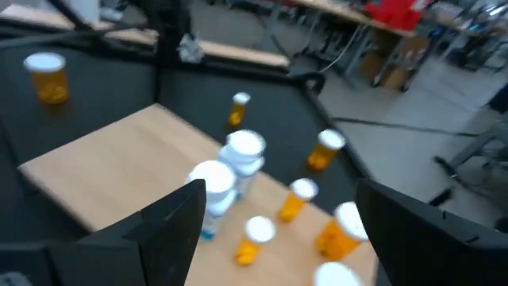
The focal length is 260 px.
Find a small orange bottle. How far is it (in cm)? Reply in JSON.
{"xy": [304, 187], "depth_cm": 30.0}
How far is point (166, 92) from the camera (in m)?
0.534
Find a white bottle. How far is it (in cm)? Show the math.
Position in the image: (240, 154)
Endpoints: (220, 150), (257, 172)
Span in pixels = √((257 - 220)² + (172 - 150)²) = 43 px
True span ≈ 5.0 cm
Depth = focal length · true span / span in pixels = 260 · 5.0 / 43 = 30.2 cm
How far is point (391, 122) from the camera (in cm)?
279.5
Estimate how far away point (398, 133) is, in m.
2.673
